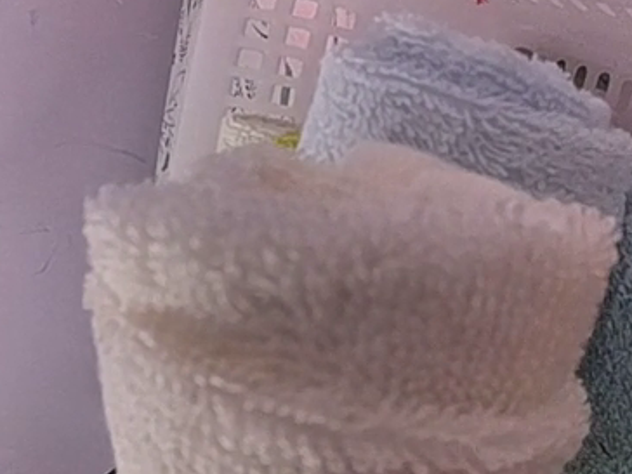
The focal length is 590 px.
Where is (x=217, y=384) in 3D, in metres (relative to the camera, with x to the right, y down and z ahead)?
(-0.009, 0.013, 0.050)

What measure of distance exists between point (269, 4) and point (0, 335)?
73.3cm

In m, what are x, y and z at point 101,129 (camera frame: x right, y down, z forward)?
(-0.277, -0.141, 0.725)

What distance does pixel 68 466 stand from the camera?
0.849m

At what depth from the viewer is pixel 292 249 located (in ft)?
0.162

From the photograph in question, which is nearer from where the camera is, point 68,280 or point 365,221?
point 365,221

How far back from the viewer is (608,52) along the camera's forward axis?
163 mm

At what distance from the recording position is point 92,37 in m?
0.682

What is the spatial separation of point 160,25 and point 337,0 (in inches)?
23.47

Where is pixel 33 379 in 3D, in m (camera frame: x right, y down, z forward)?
(-0.414, 0.206, 0.784)

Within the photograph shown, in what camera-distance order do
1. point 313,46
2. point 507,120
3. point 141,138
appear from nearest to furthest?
1. point 507,120
2. point 313,46
3. point 141,138

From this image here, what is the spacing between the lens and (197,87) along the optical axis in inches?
7.67

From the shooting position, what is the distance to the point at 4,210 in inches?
27.47

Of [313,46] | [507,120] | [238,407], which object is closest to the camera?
[238,407]

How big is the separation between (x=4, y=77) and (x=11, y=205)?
0.167 metres

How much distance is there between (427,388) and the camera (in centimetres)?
5.3

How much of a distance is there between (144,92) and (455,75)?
71.6 cm

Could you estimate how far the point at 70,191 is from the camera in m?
0.732

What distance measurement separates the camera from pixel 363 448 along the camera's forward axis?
49 millimetres

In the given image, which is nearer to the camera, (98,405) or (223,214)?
(223,214)

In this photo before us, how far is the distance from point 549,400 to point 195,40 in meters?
0.171

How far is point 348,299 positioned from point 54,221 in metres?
0.767

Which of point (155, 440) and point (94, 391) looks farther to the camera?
point (94, 391)
